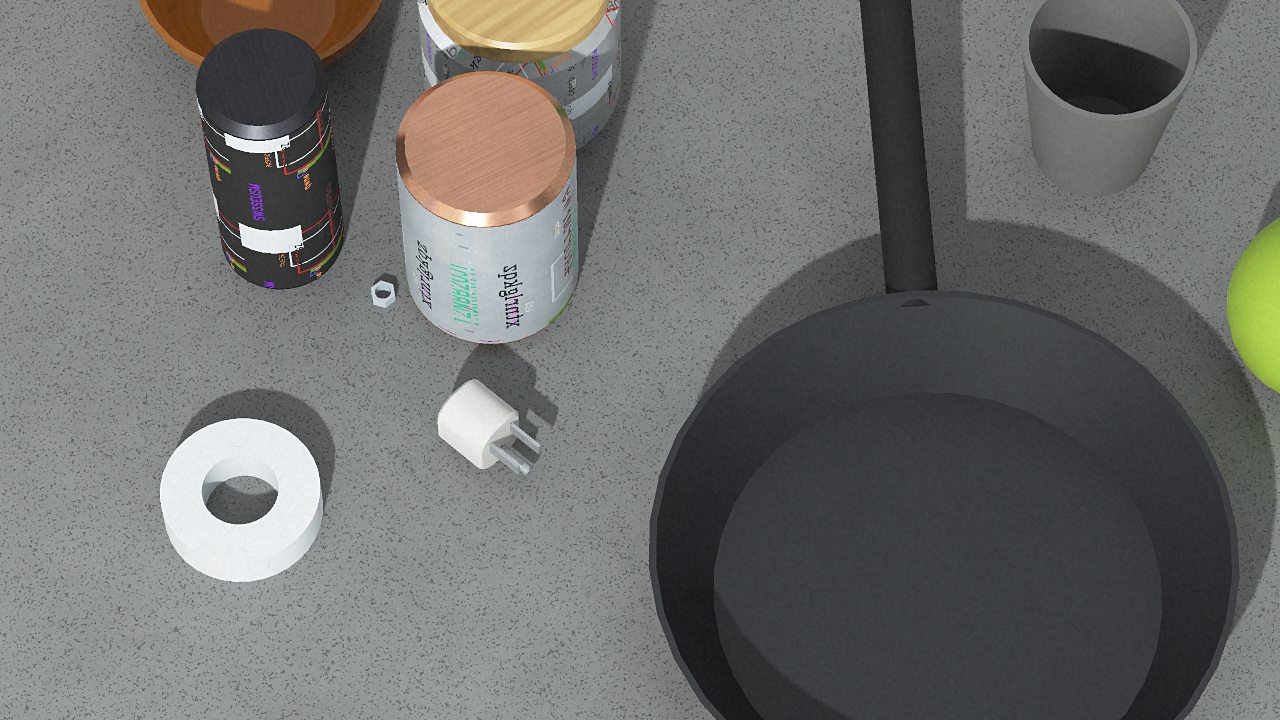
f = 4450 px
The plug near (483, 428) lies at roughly 185 cm from the camera.
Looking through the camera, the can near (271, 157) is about 181 cm away.
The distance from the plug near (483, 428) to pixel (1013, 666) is 24 cm.
